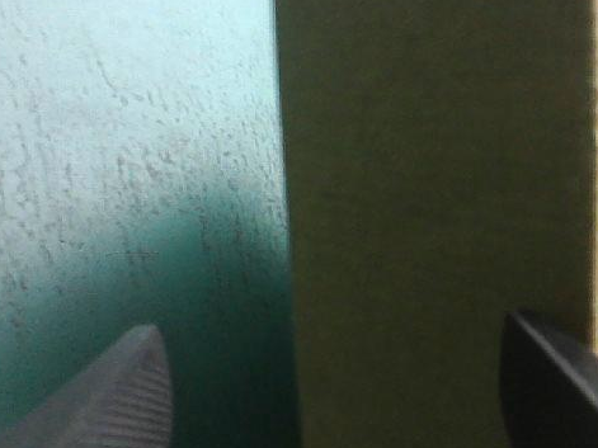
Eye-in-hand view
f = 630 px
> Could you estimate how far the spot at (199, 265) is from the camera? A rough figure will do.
Approximately 0.37m.
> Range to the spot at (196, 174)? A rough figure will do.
Approximately 0.40m.
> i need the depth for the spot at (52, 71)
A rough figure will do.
Approximately 0.37m.
